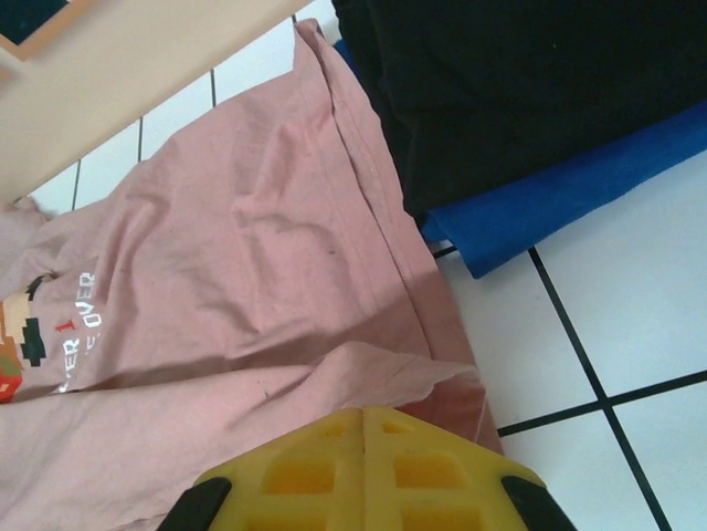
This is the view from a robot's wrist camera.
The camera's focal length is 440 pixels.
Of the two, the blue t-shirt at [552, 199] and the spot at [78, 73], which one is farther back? the spot at [78, 73]
